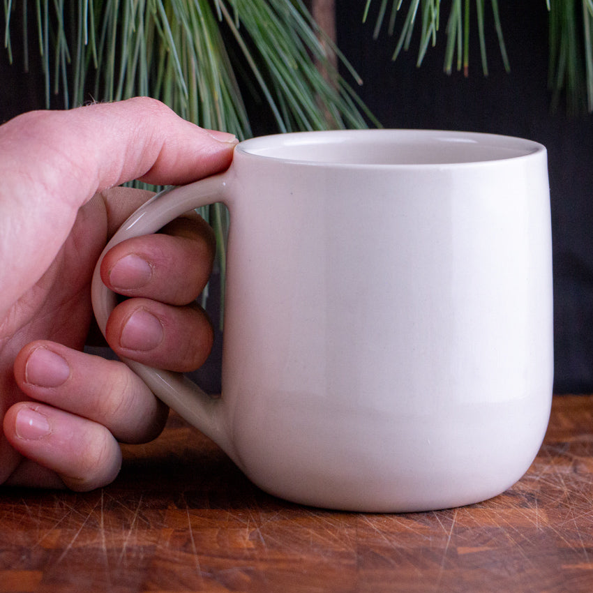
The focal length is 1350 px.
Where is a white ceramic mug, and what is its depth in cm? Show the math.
Location: (375, 314)
Endpoints: (365, 133), (386, 510)
Span in the image = √((386 − 365)² + (510 − 133)²) = 378 px
True span ≈ 9.4 cm
Depth = focal length × true span / span in the image = 1350 × 9.4 / 378 = 33.6 cm
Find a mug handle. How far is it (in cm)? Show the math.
Location: (107, 298)
Endpoints: (161, 192), (174, 409)
Span in the image = √((174 − 161)² + (409 − 192)²) = 217 px
True span ≈ 5.9 cm
Depth = focal length × true span / span in the image = 1350 × 5.9 / 217 = 36.7 cm
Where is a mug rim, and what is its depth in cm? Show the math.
Location: (398, 134)
Endpoints: (235, 147), (545, 147)
Span in the image = 545 − 235 = 310 px
True span ≈ 8.6 cm
Depth = focal length × true span / span in the image = 1350 × 8.6 / 310 = 37.5 cm
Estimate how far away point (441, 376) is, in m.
0.33
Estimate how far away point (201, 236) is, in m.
0.38
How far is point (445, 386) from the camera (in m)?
0.33
